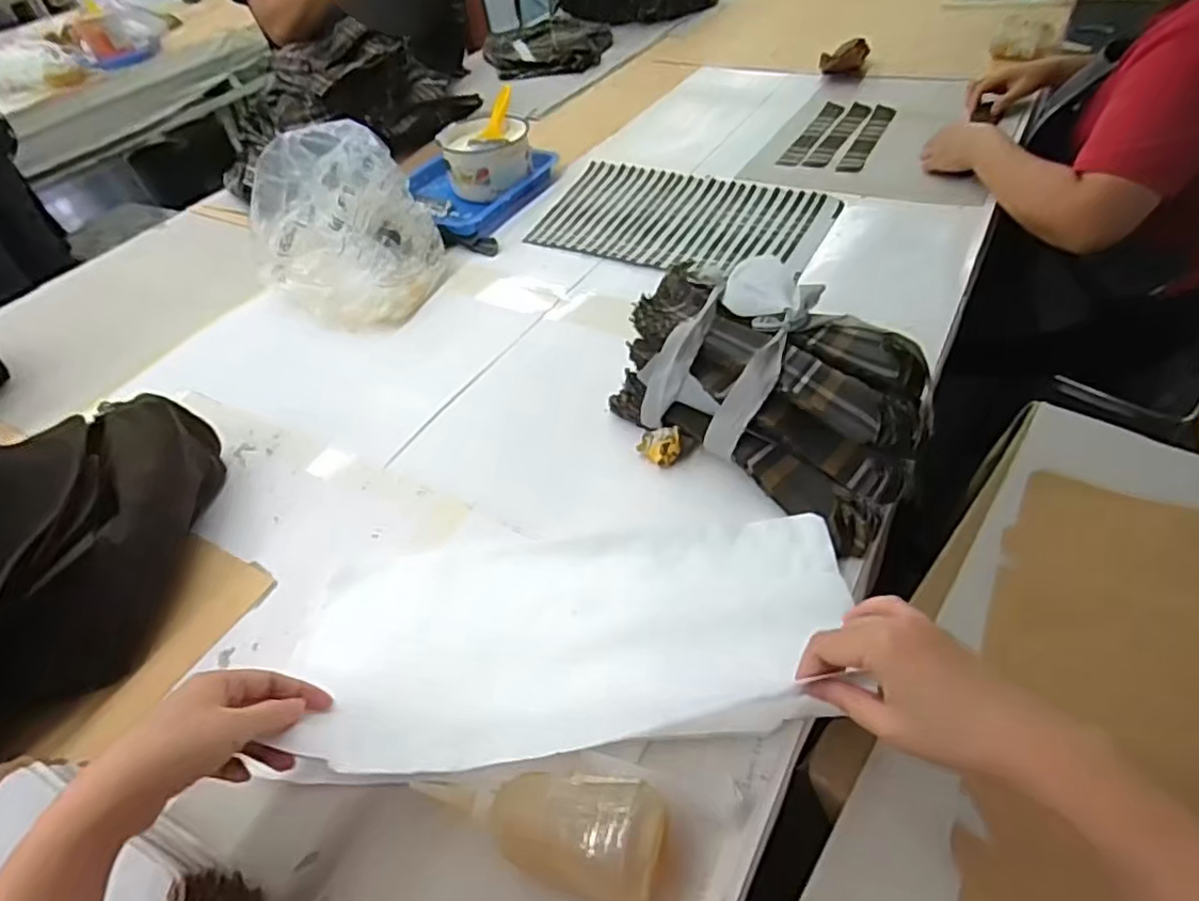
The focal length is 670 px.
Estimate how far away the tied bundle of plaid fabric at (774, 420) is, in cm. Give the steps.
Edges: (633, 306), (911, 476)
Real size ≈ 31.0 cm
Size in pixels = √((911 - 633)² + (476 - 306)²) = 326 px
Depth = focal length · real size / size in pixels = 670 · 31.0 / 326 = 63.7 cm
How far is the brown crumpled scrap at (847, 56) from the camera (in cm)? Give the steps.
Edges: (819, 68), (870, 49)
Real size ≈ 11.1 cm
Size in pixels = √((870 - 819)² + (68 - 49)²) = 54 px
Depth = focal length · real size / size in pixels = 670 · 11.1 / 54 = 137.7 cm
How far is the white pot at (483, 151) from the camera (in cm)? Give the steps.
Edges: (450, 182), (528, 124)
Real size ≈ 16.0 cm
Size in pixels = √((528 - 450)² + (182 - 124)²) = 97 px
Depth = focal length · real size / size in pixels = 670 · 16.0 / 97 = 110.5 cm
